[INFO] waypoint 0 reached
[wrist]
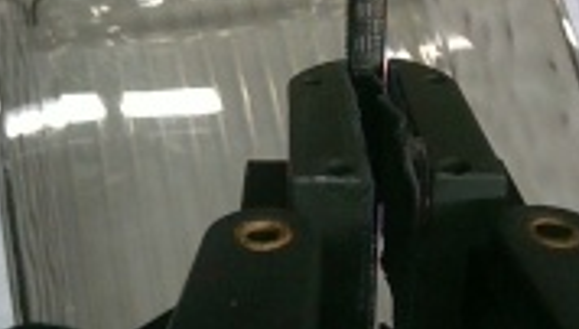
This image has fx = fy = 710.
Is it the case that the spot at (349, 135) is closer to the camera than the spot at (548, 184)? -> Yes.
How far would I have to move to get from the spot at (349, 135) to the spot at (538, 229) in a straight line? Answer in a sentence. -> As the crow flies, the spot at (349, 135) to the spot at (538, 229) is 25 millimeters.
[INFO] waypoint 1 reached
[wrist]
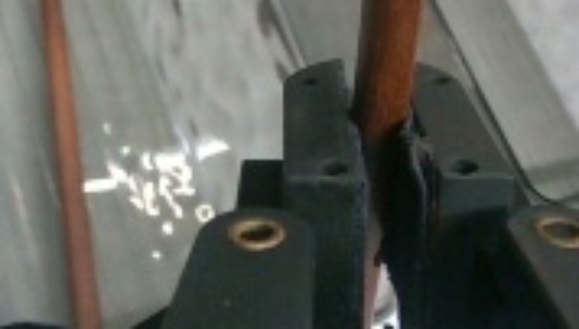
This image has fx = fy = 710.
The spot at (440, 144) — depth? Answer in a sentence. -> The distance between the lens and the spot at (440, 144) is 85 millimeters.
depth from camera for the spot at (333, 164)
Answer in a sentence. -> In this image, the depth of the spot at (333, 164) is roughly 83 millimeters.
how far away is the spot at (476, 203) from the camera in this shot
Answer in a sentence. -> The distance from the camera to the spot at (476, 203) is 79 millimeters.
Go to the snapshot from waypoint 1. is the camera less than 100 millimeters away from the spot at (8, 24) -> No.
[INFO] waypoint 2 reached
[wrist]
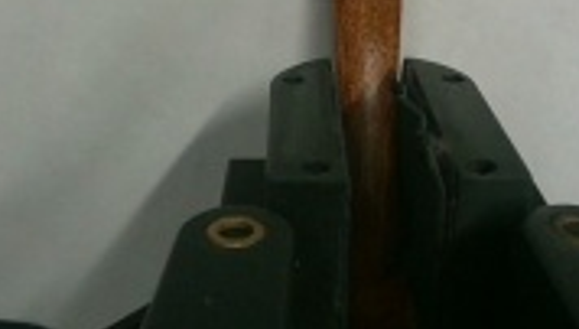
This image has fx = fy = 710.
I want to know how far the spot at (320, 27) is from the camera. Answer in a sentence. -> Looking through the camera, the spot at (320, 27) is about 111 millimeters away.
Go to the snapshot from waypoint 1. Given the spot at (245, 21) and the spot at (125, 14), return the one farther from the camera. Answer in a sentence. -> Given the spot at (245, 21) and the spot at (125, 14), the farther one from the lens is the spot at (125, 14).
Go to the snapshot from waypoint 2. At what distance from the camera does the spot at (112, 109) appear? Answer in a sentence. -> The z-distance from the camera to the spot at (112, 109) is 111 millimeters.
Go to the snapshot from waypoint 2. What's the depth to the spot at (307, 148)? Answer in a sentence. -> The z-distance from the camera to the spot at (307, 148) is 81 millimeters.
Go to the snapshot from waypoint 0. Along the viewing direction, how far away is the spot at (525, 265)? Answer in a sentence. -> The spot at (525, 265) lies at roughly 69 millimeters from the camera.
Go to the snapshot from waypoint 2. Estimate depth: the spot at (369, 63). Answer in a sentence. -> In camera coordinates, the spot at (369, 63) has a depth of 99 millimeters.
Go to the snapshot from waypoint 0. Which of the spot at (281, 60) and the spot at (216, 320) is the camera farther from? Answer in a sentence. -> Measured from the camera, the farther of the spot at (281, 60) and the spot at (216, 320) is the spot at (281, 60).
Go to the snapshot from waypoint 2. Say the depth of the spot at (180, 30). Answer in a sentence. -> From where the picture was taken, the spot at (180, 30) is about 115 millimeters away.
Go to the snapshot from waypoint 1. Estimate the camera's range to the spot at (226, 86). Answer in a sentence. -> The spot at (226, 86) lies at roughly 219 millimeters from the camera.
